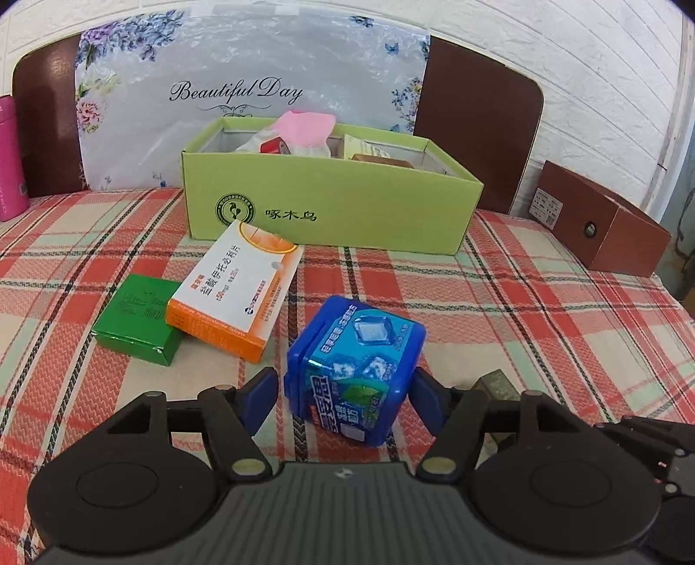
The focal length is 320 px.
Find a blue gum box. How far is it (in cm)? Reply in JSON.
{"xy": [353, 370], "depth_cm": 13.1}
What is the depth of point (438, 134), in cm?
40.1
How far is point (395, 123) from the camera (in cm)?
38.5
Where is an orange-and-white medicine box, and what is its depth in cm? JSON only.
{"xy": [234, 291], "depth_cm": 20.1}
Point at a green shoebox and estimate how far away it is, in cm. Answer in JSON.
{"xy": [330, 208], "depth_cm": 28.1}
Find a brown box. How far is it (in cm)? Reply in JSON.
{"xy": [604, 226], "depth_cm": 34.1}
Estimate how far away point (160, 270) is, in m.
0.24
